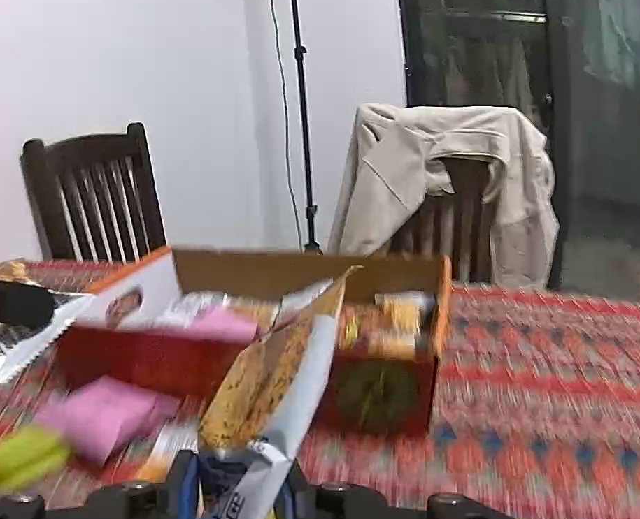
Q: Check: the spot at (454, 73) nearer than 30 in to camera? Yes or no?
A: no
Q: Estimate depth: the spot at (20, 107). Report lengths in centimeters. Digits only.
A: 88.2
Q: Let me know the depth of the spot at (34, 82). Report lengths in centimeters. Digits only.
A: 91.2
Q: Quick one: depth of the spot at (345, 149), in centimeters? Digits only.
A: 189.0
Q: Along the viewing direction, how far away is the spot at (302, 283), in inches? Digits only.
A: 22.0
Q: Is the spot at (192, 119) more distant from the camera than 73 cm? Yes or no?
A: yes
